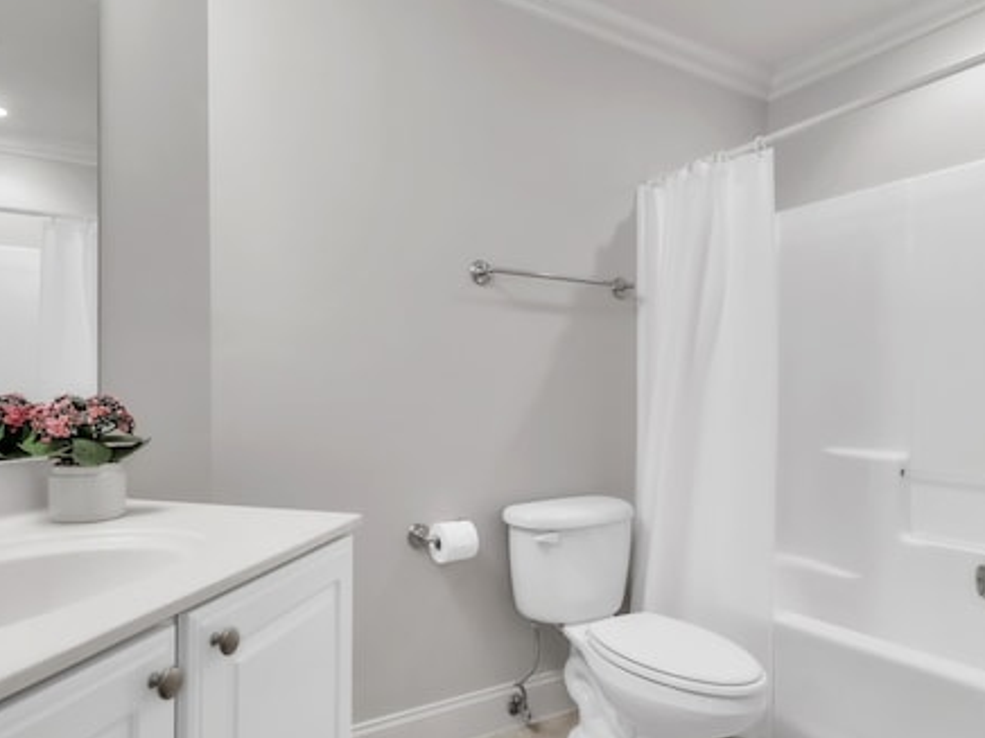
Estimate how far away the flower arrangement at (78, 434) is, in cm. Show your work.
Edge pixels: (24, 442), (146, 442)
Physical size: about 23.8 cm
Apparent size = 146 - 24 = 122 px
Focal length: about 600 px
Distance from the camera = focal length * physical size / apparent size = 600 * 23.8 / 122 = 117.0 cm
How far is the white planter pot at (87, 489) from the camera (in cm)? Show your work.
Edge pixels: (46, 493), (127, 493)
Physical size: about 15.5 cm
Apparent size = 127 - 46 = 81 px
Distance from the camera = focal length * physical size / apparent size = 600 * 15.5 / 81 = 114.8 cm
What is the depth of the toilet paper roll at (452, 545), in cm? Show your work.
Edge pixels: (424, 539), (479, 539)
Physical size: about 15.5 cm
Apparent size = 479 - 424 = 55 px
Distance from the camera = focal length * physical size / apparent size = 600 * 15.5 / 55 = 169.1 cm
